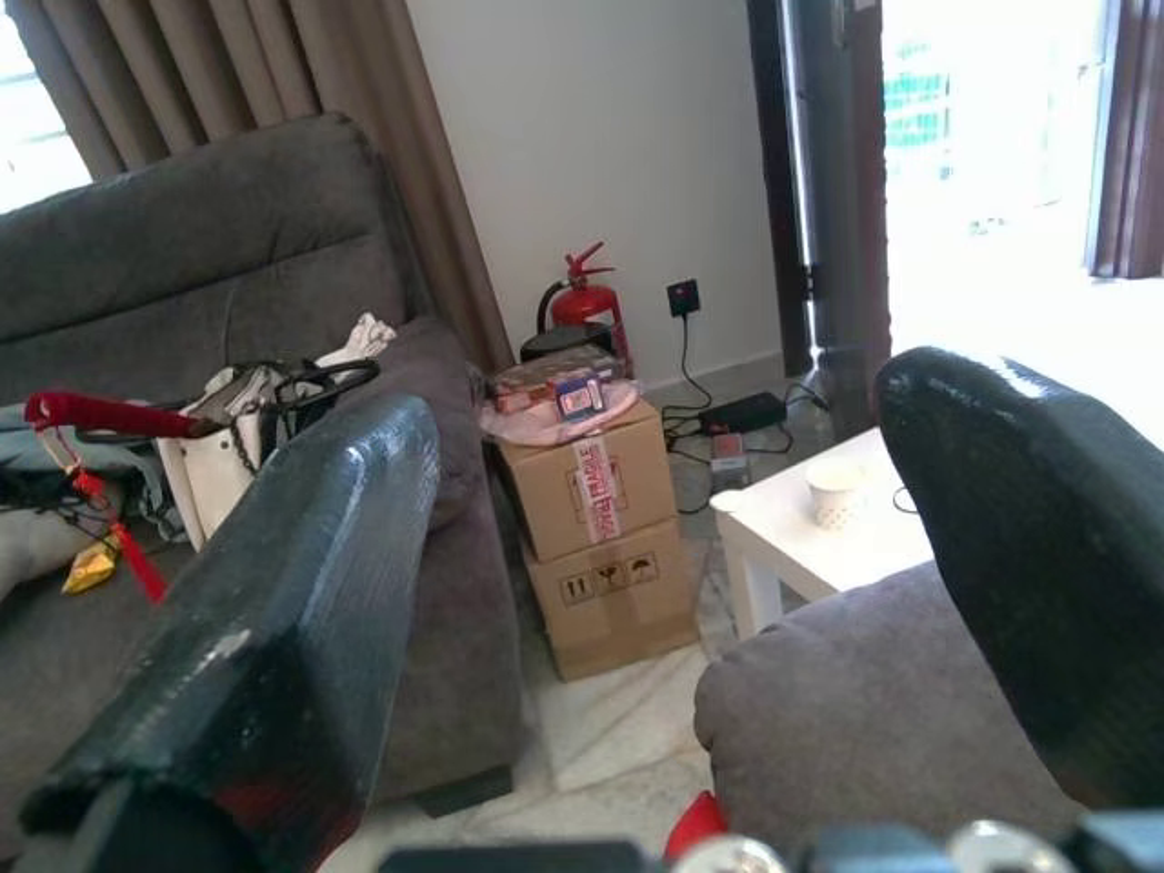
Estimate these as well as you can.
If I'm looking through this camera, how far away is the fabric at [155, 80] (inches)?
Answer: 52.7 inches
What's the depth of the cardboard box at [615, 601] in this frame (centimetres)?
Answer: 114.0 centimetres
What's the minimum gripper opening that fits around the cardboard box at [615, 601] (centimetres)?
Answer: 23.8 centimetres
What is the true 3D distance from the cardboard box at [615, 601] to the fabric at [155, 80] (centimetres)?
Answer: 127.6 centimetres
